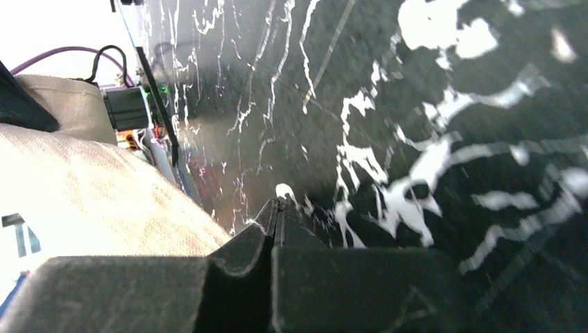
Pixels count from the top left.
<question>Measure the straight-line distance from the surface at (x=204, y=19) to the surface at (x=220, y=214). [cm] Format: JSON</question>
<answer>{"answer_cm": 17.4}</answer>
<question>Farther one, the surface at (x=485, y=266) or the surface at (x=204, y=19)? Format: JSON</question>
<answer>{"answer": "surface at (x=204, y=19)"}</answer>
<question>Depth of the surface at (x=137, y=95) from the viewer (cm)? Format: JSON</question>
<answer>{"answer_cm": 43.8}</answer>
<question>The surface at (x=139, y=123): how much farther than the surface at (x=507, y=143) (cm)? Format: JSON</question>
<answer>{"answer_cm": 38.4}</answer>
<question>Tell me by how much the surface at (x=220, y=214) is farther from the camera than the surface at (x=232, y=116). [cm] Format: JSON</question>
<answer>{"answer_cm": 9.9}</answer>
